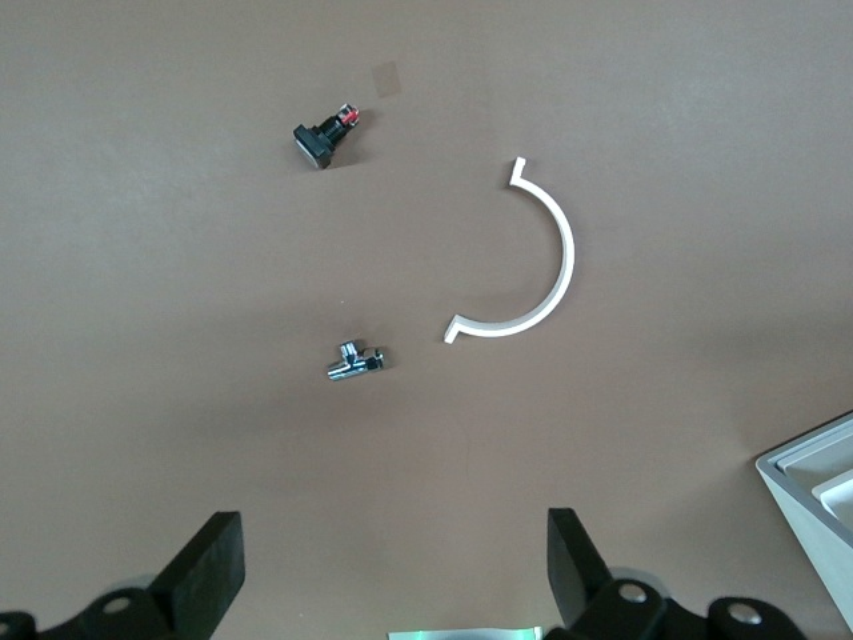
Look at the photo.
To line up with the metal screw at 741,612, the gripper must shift right.
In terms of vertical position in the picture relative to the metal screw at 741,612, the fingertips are further up.
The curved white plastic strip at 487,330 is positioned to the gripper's right.
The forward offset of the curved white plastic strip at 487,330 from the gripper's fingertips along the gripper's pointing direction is 14.6 in.
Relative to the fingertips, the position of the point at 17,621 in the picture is lower.
